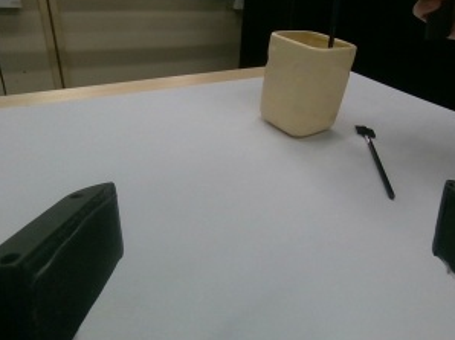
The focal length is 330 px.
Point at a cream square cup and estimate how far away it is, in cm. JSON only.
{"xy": [307, 81], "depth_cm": 37.1}
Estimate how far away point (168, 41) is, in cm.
161.1
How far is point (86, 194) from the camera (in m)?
0.082
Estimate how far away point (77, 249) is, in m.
0.069
